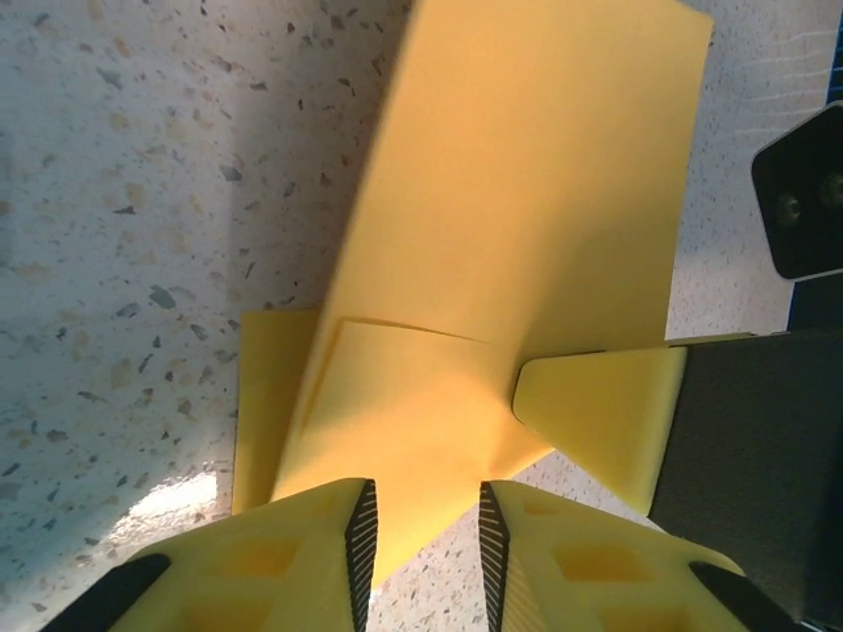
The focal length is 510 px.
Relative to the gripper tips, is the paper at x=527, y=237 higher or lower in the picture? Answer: higher
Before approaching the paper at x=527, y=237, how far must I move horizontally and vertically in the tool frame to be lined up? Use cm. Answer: right: 2.3, up: 3.5
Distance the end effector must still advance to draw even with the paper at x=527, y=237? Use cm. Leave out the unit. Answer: 4.8
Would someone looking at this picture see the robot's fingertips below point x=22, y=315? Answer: yes
